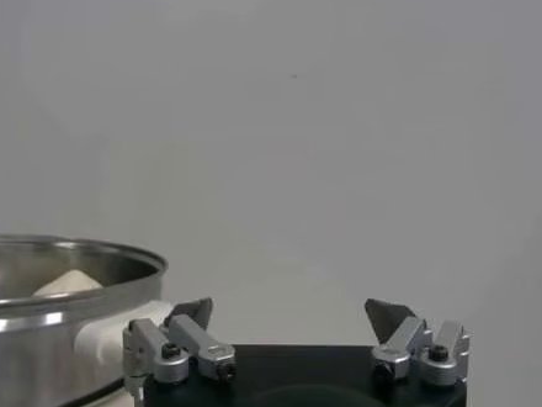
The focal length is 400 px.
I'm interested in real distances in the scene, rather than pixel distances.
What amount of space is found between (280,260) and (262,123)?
0.650ft

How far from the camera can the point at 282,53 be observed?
0.58 meters

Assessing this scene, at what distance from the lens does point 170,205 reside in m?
0.64

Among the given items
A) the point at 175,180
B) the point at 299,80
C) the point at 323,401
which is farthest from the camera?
the point at 175,180

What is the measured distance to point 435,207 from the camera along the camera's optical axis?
19.88 inches

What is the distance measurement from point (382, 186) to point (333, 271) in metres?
0.13

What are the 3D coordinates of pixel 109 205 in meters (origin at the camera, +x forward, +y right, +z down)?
(0.678, -0.273, 0.003)

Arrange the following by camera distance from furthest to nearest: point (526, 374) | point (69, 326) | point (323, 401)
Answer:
1. point (526, 374)
2. point (69, 326)
3. point (323, 401)

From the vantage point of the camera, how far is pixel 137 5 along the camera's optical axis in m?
0.66

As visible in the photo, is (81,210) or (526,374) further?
(81,210)

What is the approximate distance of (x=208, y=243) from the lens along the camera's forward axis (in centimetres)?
61.4

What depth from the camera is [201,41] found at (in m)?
0.62

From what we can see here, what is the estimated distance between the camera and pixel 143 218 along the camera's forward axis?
0.65m

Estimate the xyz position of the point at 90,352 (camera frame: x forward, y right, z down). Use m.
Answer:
(0.235, -0.107, 0.088)

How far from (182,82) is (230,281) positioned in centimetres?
31.6

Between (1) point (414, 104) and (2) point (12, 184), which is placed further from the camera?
(2) point (12, 184)

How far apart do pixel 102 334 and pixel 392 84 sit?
45.0 cm

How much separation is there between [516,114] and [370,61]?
18.9 cm

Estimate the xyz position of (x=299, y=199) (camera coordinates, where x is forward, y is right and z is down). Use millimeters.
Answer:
(566, 40, -6)

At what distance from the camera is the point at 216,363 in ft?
0.45

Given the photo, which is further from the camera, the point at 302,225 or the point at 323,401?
the point at 302,225

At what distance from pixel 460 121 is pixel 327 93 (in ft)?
0.57

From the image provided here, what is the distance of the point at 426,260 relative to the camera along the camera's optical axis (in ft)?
1.67
